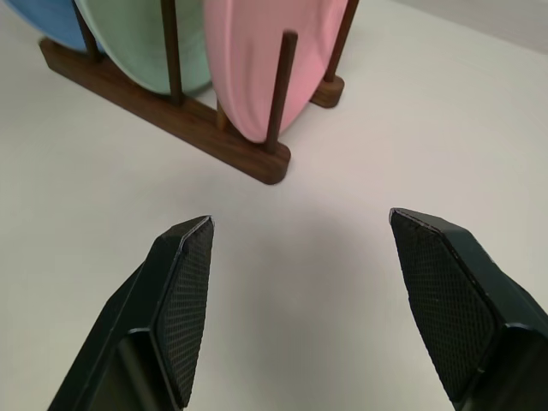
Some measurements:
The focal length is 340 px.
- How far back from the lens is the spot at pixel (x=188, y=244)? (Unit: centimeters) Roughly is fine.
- 8 centimeters.
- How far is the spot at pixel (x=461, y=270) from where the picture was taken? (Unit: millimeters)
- 66 millimeters.
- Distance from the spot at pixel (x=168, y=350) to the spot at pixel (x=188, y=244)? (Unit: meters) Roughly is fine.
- 0.02 meters.
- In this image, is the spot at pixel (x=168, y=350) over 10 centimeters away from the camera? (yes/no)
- No.
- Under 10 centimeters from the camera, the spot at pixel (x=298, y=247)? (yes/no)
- No.
